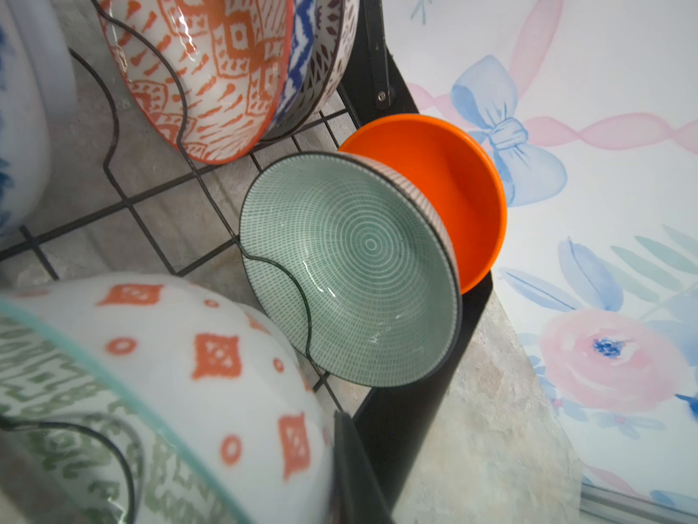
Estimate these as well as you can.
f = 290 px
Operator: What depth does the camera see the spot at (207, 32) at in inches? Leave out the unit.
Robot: 6.1
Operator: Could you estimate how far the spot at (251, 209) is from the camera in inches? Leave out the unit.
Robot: 5.6
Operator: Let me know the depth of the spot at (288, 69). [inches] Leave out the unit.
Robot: 4.0
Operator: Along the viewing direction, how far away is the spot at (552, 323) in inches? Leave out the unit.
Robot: 14.9
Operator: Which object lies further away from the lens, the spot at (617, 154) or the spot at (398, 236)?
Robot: spot at (617, 154)
